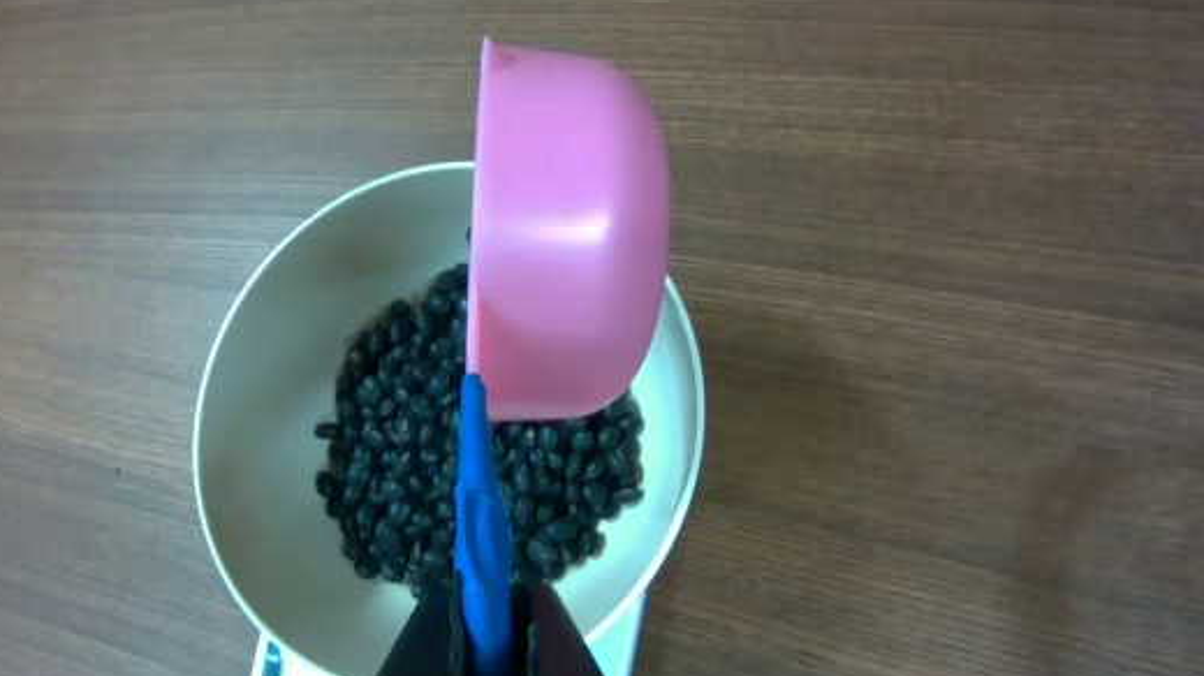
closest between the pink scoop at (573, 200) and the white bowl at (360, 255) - the pink scoop
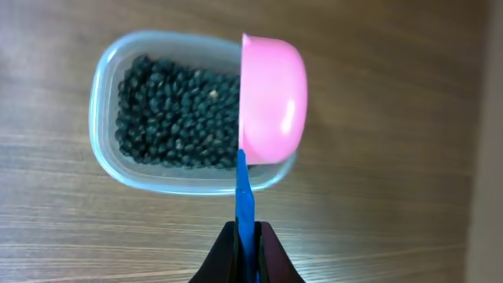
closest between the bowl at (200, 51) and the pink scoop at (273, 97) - the pink scoop
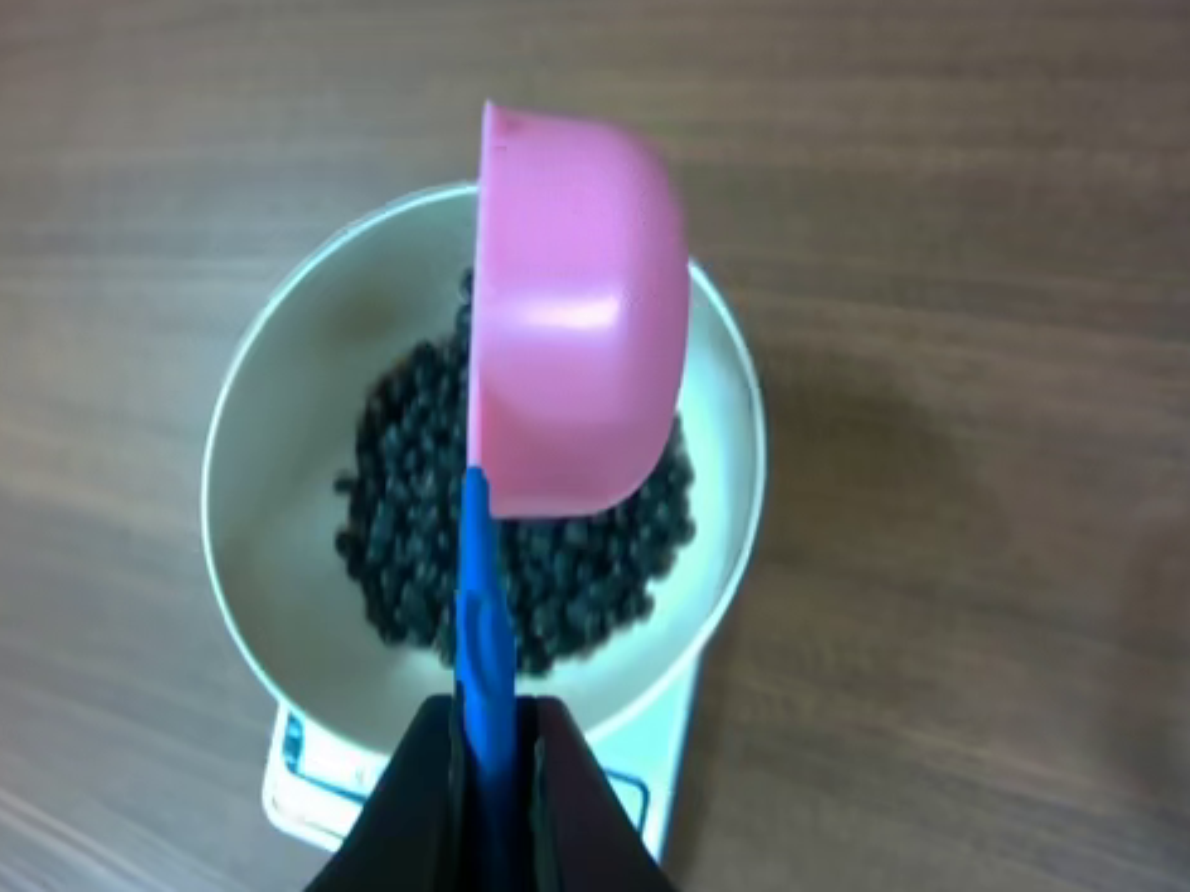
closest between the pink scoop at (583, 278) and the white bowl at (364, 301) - the pink scoop
